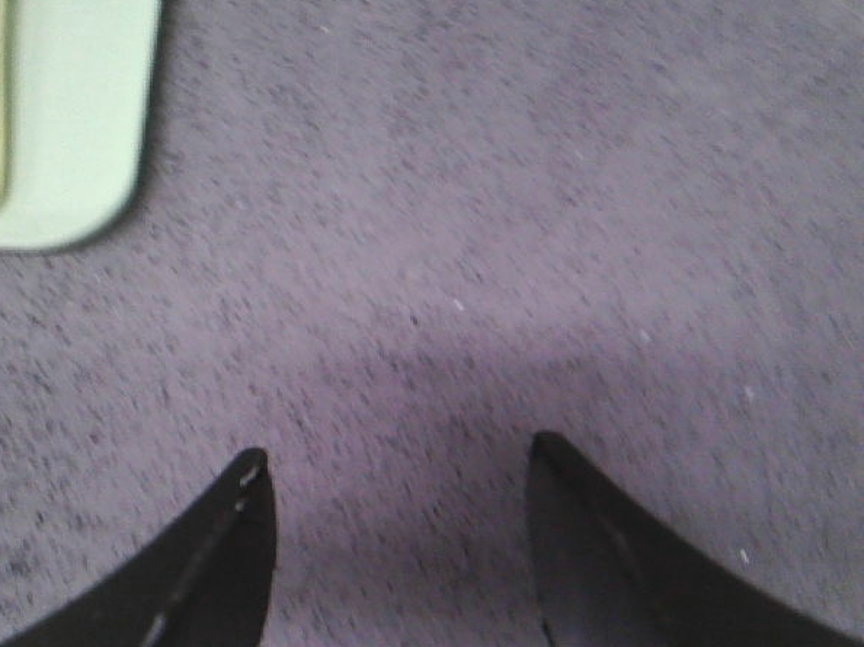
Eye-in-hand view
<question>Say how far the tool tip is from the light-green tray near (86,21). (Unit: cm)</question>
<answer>27.6 centimetres</answer>
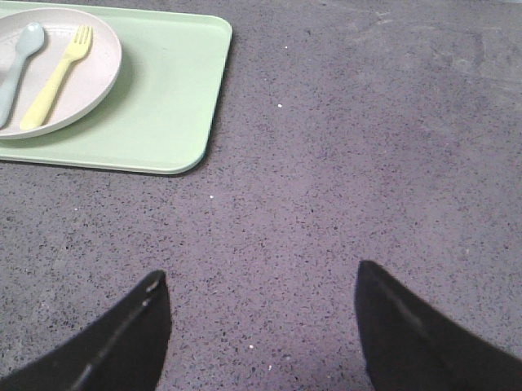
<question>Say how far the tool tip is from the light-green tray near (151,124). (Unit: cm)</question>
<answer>34.6 centimetres</answer>
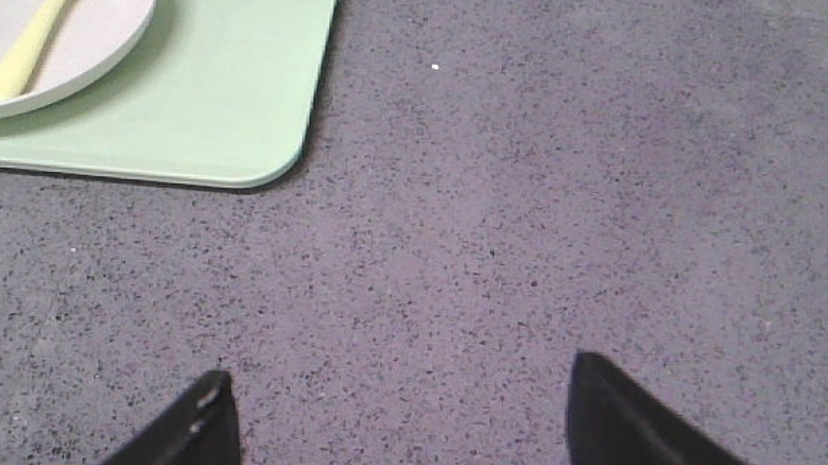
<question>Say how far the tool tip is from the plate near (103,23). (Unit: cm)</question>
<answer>42.9 centimetres</answer>
